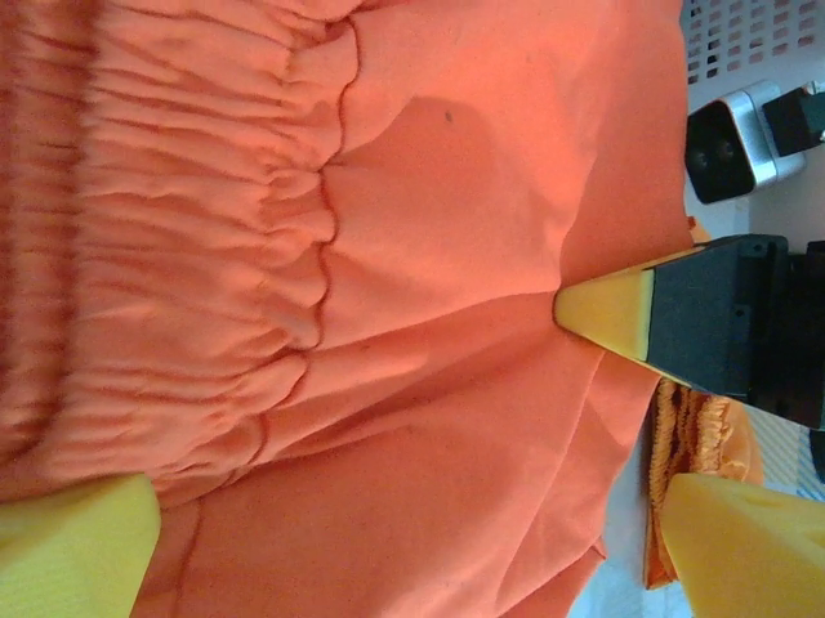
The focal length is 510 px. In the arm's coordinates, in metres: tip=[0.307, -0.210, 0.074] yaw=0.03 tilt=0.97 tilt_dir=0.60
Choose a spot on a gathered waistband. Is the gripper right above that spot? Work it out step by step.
Gathered waistband: pixel (194, 258)
Going straight down, the gripper lands at: (301, 470)
Offset right in the image ≈ -0.028 m
Offset up in the image ≈ 0.044 m
Image right, in the arm's axes = (cos(yaw), sin(yaw)) = (cos(0.03), sin(0.03)) = (1.000, 0.030)
Image up, in the arm's axes = (-sin(yaw), cos(yaw)) = (-0.030, 1.000)
Move = offset right × image right + offset up × image up = -0.028 × (1.000, 0.030) + 0.044 × (-0.030, 1.000) = (-0.029, 0.043) m
Goal = tip + move = (0.307, -0.210) + (-0.029, 0.043) = (0.278, -0.167) m
Distance to move = √((-0.029)² + 0.043²) = 0.052 m
Lined up (within 0.02 m)? 0.052 ≥ 0.02, so no
